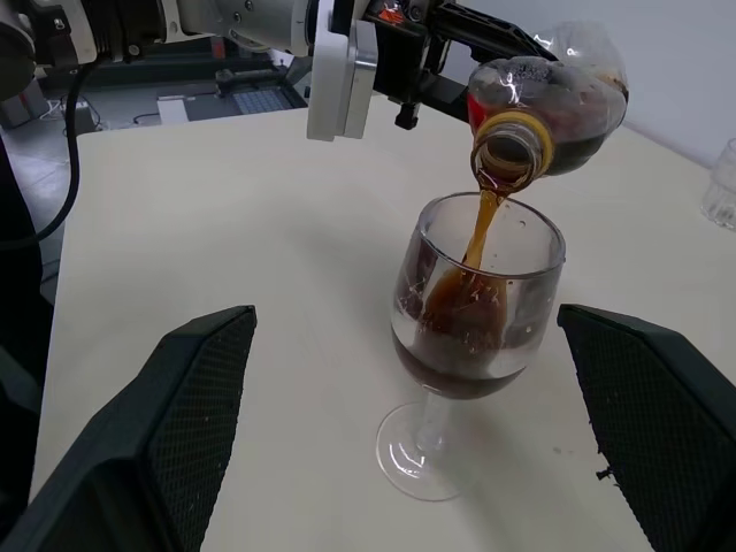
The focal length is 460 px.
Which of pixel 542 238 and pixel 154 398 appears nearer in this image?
pixel 154 398

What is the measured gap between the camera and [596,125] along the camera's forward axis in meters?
0.193

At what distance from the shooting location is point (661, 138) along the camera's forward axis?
65.1 cm

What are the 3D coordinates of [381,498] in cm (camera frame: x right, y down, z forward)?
(1.1, 13.2, 26.6)

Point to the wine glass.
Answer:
(470, 346)

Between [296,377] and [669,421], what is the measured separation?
0.280 m

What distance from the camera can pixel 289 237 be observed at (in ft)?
1.462

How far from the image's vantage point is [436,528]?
255 mm

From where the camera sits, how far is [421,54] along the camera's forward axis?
22.7 cm

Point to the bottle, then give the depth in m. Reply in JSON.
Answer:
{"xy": [551, 97], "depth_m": 0.186}

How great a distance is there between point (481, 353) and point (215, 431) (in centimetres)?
13.2

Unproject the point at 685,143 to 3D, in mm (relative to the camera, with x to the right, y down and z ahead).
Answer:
(453, -186, 624)

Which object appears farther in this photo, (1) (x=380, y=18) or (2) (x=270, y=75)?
(2) (x=270, y=75)

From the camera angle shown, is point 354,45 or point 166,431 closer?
point 166,431

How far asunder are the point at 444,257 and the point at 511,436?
0.182 m

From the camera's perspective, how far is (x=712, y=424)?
6.0 cm

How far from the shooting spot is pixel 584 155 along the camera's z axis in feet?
0.662

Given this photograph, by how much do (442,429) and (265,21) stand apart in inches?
10.47

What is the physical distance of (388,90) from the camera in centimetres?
24.6
